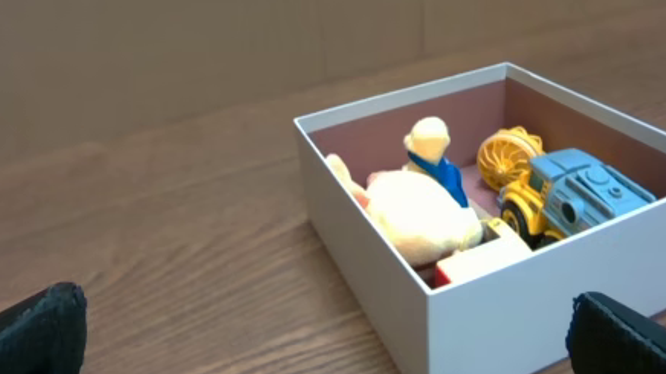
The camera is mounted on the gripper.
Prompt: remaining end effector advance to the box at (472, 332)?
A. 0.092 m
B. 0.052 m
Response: A.

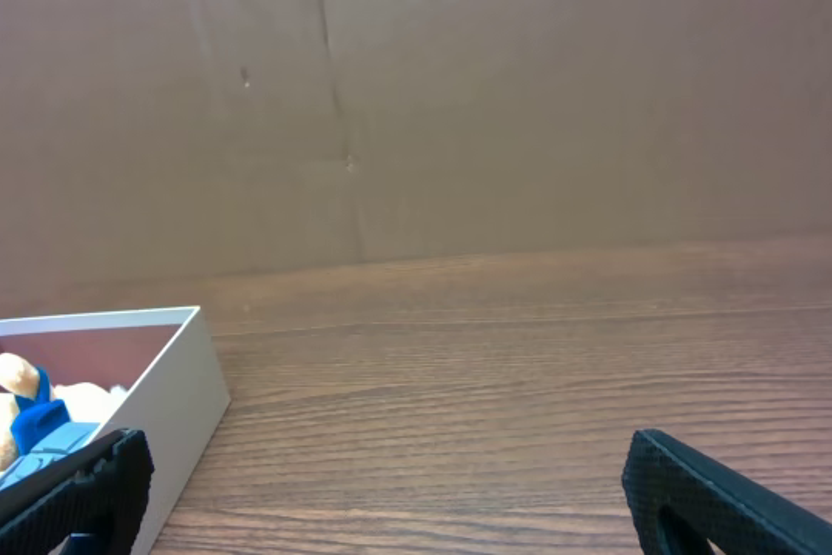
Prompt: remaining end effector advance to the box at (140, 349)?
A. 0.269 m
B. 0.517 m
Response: A.

